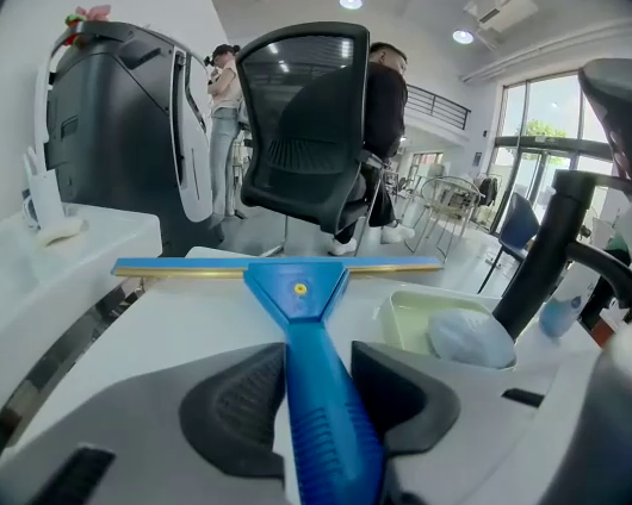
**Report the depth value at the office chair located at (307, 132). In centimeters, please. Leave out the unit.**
54.5

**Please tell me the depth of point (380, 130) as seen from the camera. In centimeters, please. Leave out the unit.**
50.1

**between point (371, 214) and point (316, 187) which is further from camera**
point (371, 214)

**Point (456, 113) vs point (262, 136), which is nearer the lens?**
point (262, 136)

